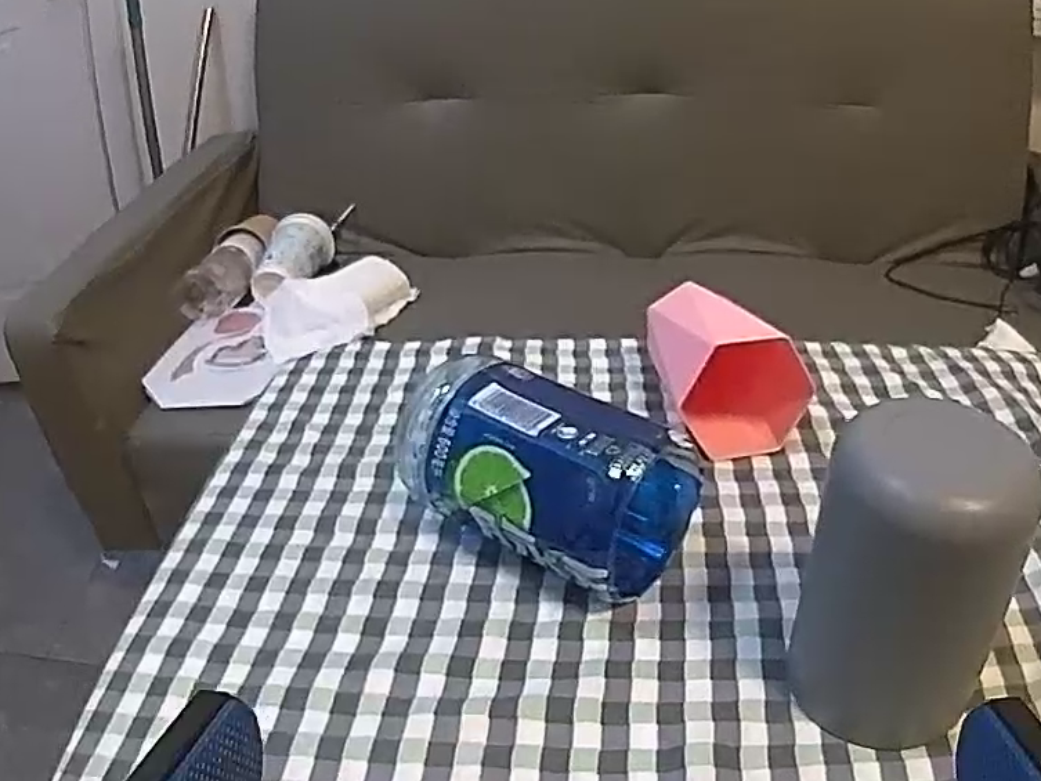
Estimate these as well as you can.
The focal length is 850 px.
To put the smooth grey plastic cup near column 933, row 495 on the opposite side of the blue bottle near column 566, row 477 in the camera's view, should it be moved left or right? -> Left.
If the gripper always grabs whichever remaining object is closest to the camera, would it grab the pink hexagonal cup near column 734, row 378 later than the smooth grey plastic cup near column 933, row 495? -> Yes.
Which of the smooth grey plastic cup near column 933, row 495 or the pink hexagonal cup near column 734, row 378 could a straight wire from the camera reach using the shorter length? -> The smooth grey plastic cup.
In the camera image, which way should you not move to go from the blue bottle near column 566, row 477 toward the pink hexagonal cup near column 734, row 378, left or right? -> Left.
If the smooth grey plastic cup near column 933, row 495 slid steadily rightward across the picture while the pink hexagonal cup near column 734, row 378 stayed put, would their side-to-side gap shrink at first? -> No.
